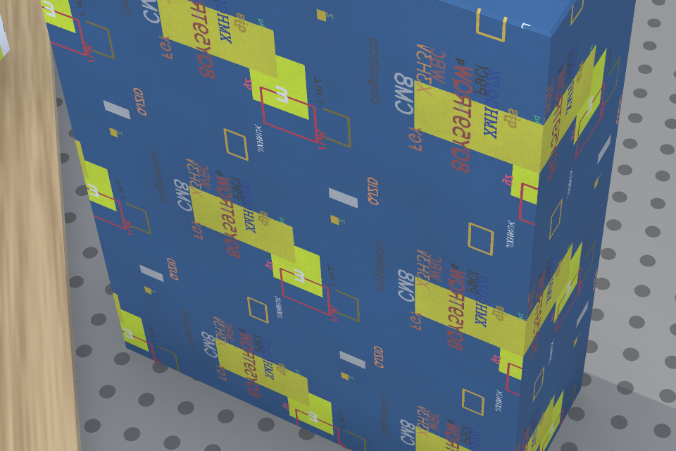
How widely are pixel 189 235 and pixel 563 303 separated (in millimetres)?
116

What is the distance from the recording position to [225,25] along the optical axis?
0.39 meters

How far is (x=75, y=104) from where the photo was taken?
0.45 metres

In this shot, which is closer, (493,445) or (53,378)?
(493,445)

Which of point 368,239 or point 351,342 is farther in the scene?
point 351,342

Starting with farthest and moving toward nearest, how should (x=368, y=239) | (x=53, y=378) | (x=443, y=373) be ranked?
(x=53, y=378), (x=443, y=373), (x=368, y=239)

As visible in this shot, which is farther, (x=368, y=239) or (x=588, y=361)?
(x=588, y=361)

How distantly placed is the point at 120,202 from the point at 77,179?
13.0cm

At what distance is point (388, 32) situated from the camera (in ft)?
1.17

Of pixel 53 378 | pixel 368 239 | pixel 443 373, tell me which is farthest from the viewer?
pixel 53 378

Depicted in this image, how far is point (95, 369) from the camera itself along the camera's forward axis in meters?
0.54

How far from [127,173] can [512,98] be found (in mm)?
151

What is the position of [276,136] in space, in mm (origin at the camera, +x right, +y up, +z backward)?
(-17, 24, -407)

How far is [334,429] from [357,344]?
5.5cm

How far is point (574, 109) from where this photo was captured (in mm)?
372

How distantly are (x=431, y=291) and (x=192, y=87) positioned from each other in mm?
87

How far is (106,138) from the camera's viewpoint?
0.45 meters

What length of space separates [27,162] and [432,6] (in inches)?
11.41

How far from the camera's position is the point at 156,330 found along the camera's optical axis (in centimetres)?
52.0

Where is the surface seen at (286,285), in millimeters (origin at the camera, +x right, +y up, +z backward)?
(-16, -18, -457)

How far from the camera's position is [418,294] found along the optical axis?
1.395ft

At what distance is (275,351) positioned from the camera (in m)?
0.49

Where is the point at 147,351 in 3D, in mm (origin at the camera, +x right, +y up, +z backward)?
(-67, -44, -534)
